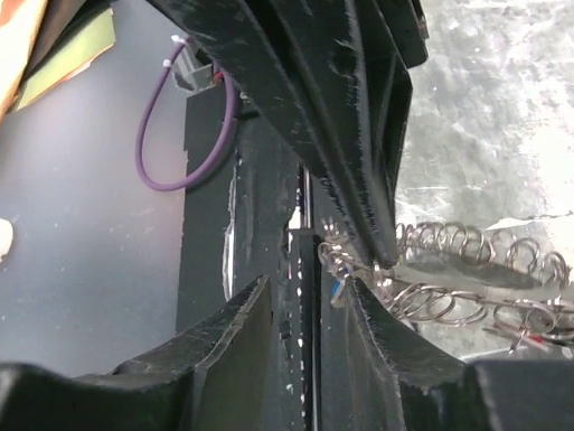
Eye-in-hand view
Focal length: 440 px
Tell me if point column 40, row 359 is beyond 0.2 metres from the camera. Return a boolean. True
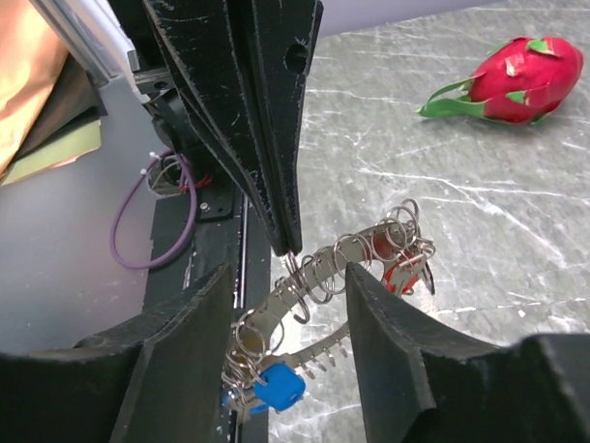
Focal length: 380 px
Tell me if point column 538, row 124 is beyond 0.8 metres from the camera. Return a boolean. False
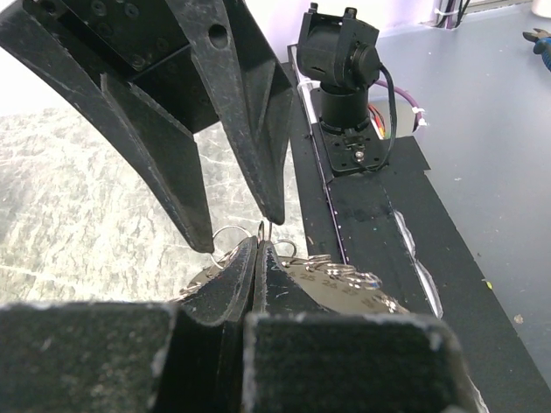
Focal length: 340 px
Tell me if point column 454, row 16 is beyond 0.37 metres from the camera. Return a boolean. True
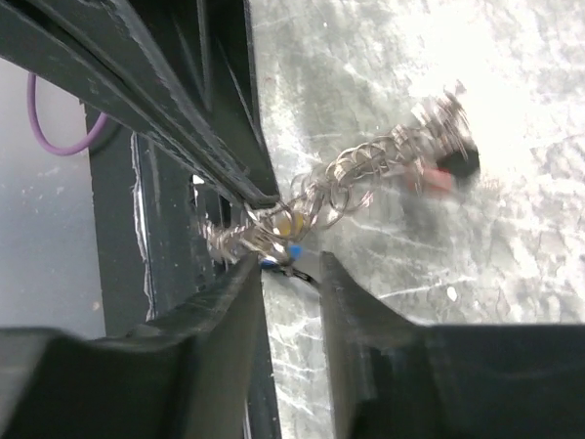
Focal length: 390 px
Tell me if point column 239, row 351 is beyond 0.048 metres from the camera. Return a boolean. True
